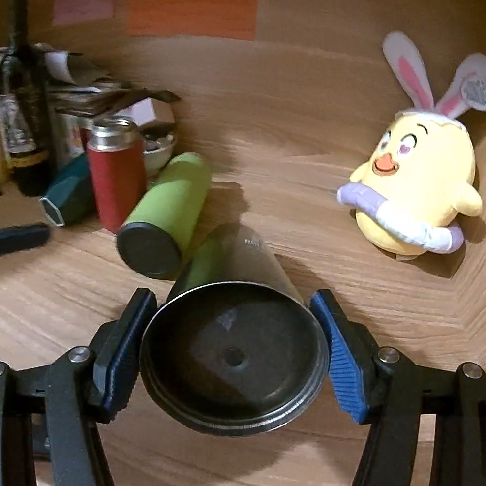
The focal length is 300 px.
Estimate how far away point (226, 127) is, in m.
0.46
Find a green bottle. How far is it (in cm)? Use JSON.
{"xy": [153, 238], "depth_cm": 26.3}
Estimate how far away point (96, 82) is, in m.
0.42
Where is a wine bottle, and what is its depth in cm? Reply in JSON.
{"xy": [22, 82], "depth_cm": 30.3}
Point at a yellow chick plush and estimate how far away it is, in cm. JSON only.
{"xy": [410, 192], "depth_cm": 27.3}
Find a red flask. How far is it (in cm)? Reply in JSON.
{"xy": [115, 145], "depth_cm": 28.4}
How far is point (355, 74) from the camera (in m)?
0.36
